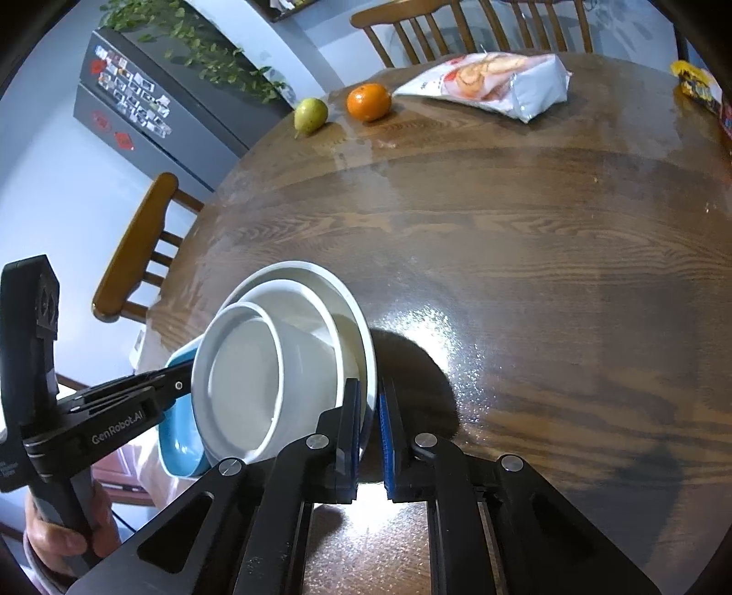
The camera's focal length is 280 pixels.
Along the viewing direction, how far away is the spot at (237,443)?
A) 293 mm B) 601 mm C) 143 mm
C) 143 mm
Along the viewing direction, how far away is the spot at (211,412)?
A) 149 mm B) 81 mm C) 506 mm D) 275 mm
A) 149 mm
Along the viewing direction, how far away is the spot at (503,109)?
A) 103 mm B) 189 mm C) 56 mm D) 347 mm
B) 189 mm
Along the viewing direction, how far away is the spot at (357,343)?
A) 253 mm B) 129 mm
B) 129 mm
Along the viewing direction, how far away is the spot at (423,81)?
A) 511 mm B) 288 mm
B) 288 mm
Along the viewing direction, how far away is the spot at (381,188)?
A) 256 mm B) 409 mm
A) 256 mm
